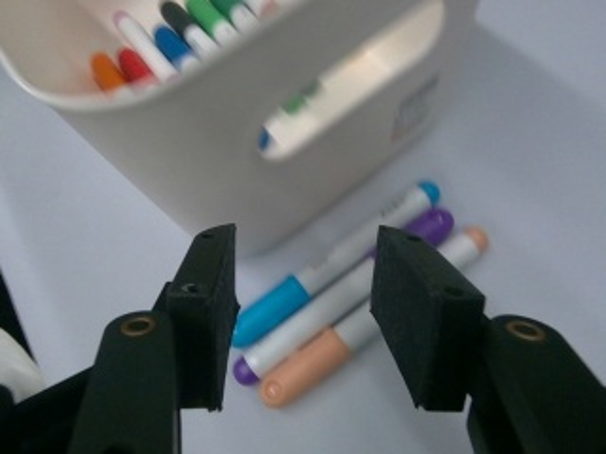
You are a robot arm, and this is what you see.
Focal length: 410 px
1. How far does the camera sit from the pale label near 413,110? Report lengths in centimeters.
20.0 cm
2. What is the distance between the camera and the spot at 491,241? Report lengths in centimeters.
22.3 cm
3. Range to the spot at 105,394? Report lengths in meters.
0.052 m
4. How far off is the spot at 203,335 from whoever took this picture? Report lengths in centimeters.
7.2 cm
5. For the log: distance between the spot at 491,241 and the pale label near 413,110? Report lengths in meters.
0.081 m
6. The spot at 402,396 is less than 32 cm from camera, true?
yes
